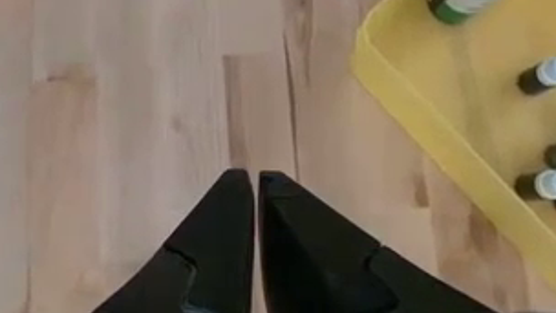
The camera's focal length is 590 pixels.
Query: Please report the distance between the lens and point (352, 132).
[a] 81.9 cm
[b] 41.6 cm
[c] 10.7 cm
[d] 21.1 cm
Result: [b] 41.6 cm
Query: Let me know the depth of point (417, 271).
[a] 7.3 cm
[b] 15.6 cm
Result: [a] 7.3 cm
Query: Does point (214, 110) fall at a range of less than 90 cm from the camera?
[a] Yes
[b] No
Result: [a] Yes
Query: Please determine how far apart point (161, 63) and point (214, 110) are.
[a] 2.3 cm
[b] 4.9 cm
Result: [b] 4.9 cm
